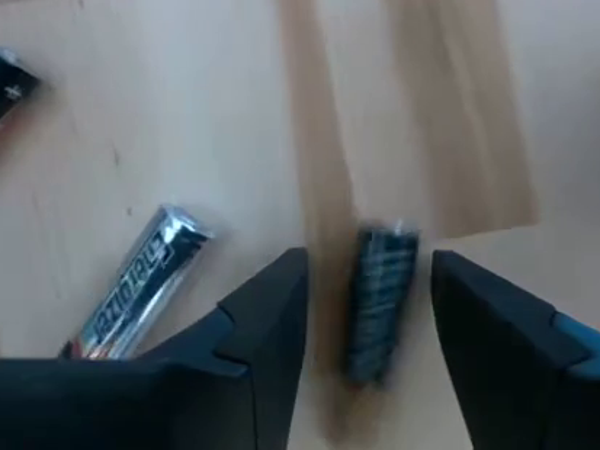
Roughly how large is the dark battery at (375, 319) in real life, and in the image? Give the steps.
True size ≈ 3.8 cm
Endpoints: (365, 383), (391, 226)
Size in the image = sqrt((391 - 365)^2 + (383 - 226)^2) = 159 px
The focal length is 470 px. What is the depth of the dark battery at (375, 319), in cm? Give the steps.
Depth = focal length * true size / size in the image = 470 * 3.8 / 159 = 11.2 cm
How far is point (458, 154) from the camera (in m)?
0.114
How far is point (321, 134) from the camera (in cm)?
11.3
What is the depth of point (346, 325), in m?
0.112
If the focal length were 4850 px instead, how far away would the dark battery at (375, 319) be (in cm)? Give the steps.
Depth = focal length * true size / size in the image = 4850 * 3.8 / 159 = 115.9 cm
